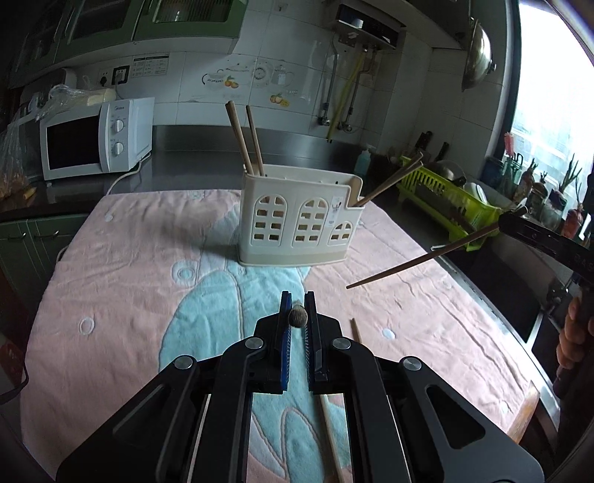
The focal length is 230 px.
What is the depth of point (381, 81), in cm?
96.4
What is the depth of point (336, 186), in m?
0.310
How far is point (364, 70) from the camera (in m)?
0.941
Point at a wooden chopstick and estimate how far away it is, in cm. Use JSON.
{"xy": [229, 106], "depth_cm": 21.6}
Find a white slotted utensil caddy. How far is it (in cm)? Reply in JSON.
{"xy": [297, 220], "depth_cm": 32.5}
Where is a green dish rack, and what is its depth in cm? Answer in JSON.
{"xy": [479, 213], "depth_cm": 57.8}
